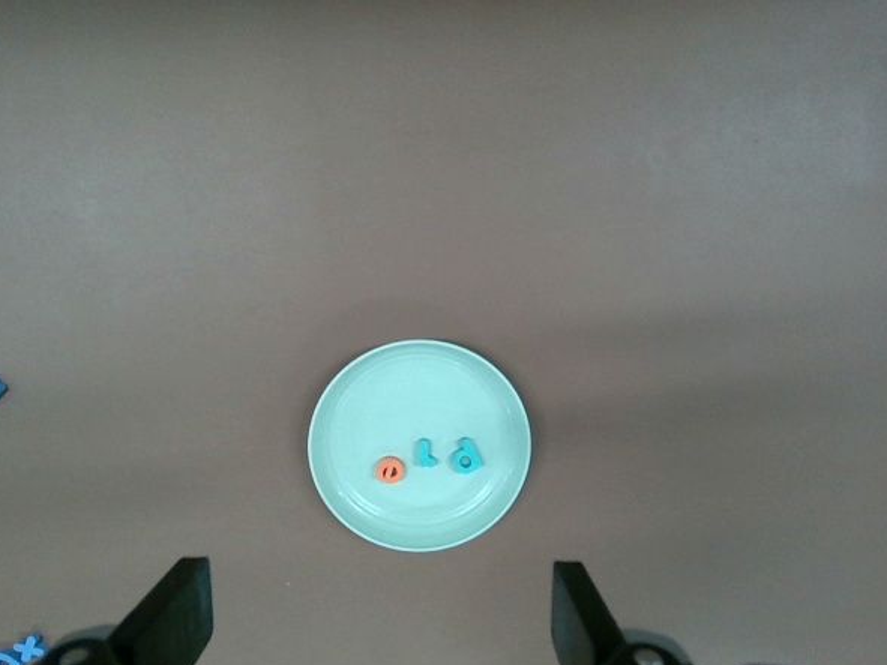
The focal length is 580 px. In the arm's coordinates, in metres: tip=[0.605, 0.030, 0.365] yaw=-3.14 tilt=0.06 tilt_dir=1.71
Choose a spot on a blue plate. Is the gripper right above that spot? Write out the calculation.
Blue plate: pixel (426, 404)
Going straight down, the gripper lands at: (406, 360)
Offset right in the picture: about 0.019 m
Offset up in the picture: about -0.041 m
Picture right, in the arm's axes = (cos(yaw), sin(yaw)) = (cos(-3.14), sin(-3.14)) = (-1.000, -0.002)
Picture up, in the arm's axes = (-sin(yaw), cos(yaw)) = (0.002, -1.000)
Move = offset right * picture right + offset up * picture up = 0.019 * (-1.000, -0.002) + (-0.041) * (0.002, -1.000) = (-0.019, 0.041) m
Goal = tip + move = (0.605, 0.030) + (-0.019, 0.041) = (0.586, 0.071) m
Distance to move = sqrt((-0.019)^2 + 0.041^2) = 0.045 m
Lined up (within 0.02 m)? 0.045 >= 0.02, so no
